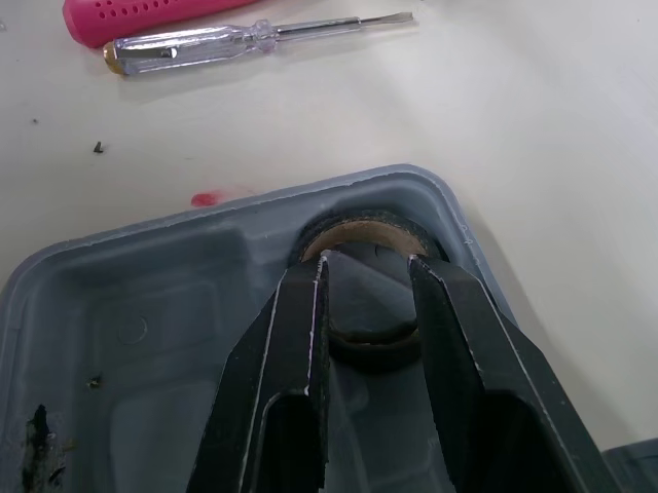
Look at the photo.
[request] What's the range from the camera to the dark tape roll at (376, 349), in millimetres? Digits only.
[reply] 96
[request] distance camera the open grey plastic tool case at (155, 299)
Give it in millimetres. Digits only.
[reply] 108
[request] Which one is closer up, the spot at pixel (448, 451) or the spot at pixel (139, 279)?
[reply] spot at pixel (448, 451)
